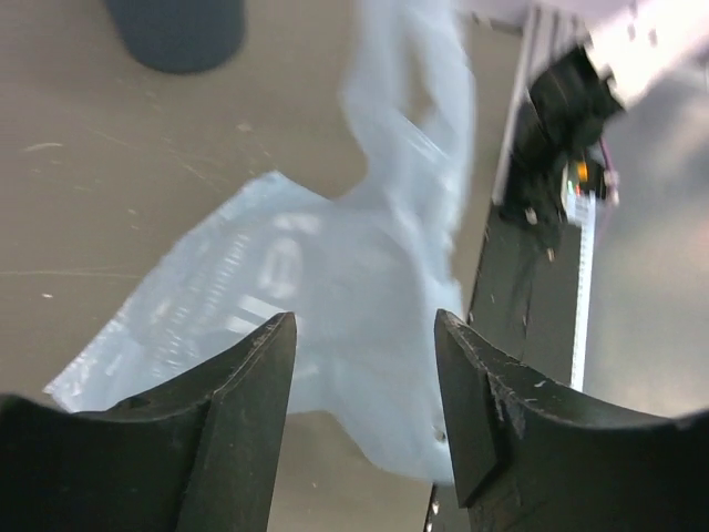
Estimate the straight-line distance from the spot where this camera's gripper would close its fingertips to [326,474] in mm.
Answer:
287

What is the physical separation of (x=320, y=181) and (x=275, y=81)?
16.1 cm

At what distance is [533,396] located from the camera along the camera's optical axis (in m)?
0.077

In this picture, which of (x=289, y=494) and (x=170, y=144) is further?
(x=170, y=144)

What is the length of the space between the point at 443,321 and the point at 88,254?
1.388 ft

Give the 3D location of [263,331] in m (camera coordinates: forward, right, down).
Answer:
(0.123, -0.028, 0.018)

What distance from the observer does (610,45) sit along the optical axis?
0.401 metres

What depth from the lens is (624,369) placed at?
0.455 metres

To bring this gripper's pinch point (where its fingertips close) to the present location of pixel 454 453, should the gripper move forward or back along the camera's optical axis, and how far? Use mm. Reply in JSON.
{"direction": "back", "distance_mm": 34}

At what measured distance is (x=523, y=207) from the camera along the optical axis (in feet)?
1.689

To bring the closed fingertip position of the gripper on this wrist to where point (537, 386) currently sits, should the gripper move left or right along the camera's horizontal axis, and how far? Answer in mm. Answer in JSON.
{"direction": "right", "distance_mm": 33}

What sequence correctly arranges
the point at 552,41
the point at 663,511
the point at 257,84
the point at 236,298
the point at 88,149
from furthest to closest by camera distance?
the point at 552,41 > the point at 257,84 > the point at 88,149 > the point at 236,298 > the point at 663,511

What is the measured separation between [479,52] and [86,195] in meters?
0.549

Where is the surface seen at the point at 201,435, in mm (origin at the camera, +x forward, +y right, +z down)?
(67, -25, 26)

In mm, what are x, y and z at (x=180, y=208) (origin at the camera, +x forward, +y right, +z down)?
(464, -194, -62)

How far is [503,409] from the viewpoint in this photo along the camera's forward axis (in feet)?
0.248

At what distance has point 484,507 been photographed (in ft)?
0.293

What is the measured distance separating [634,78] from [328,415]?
424 millimetres

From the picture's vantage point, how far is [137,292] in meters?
0.423

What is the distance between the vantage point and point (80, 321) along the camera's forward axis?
1.328ft

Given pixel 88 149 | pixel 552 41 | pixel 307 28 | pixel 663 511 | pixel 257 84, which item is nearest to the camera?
pixel 663 511

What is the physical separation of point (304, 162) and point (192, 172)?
0.126 m

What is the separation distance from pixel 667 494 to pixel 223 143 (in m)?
0.529

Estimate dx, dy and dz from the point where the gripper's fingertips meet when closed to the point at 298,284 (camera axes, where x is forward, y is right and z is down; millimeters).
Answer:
(284, -62, -2)

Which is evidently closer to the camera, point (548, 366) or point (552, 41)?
point (548, 366)

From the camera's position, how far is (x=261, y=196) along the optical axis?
0.479 metres

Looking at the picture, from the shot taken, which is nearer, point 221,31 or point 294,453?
point 294,453
